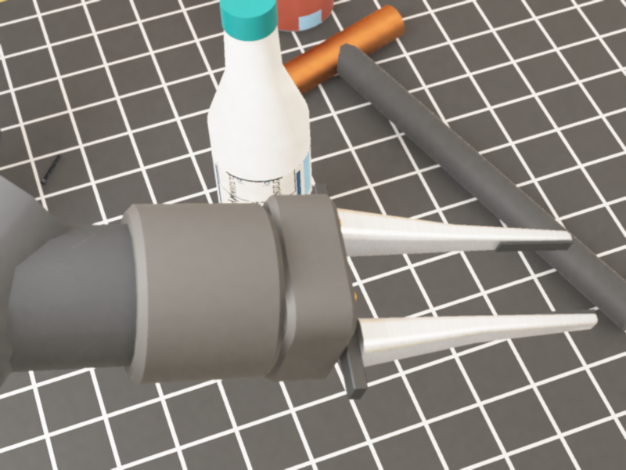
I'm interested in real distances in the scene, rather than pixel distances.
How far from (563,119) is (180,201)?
0.289m

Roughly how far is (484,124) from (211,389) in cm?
29.1

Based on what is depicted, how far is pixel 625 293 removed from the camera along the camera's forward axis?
2.420ft

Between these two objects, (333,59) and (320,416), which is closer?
(320,416)

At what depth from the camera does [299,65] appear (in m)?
0.860

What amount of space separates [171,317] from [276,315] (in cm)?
4.0

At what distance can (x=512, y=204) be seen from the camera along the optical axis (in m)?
0.783

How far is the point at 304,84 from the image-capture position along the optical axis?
0.861m

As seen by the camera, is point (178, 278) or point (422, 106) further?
point (422, 106)

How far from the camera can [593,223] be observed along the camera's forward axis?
802 millimetres

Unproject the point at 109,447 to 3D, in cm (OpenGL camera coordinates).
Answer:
(-12.5, -13.0, -71.0)

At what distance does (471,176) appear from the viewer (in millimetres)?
801

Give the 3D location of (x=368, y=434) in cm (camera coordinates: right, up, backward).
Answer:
(3.4, -12.3, -71.2)

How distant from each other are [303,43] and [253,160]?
0.266 metres

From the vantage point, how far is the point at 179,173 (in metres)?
0.836

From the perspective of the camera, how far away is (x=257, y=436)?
0.712m

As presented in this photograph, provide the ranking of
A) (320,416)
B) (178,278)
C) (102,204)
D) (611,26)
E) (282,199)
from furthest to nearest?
(611,26)
(102,204)
(320,416)
(282,199)
(178,278)
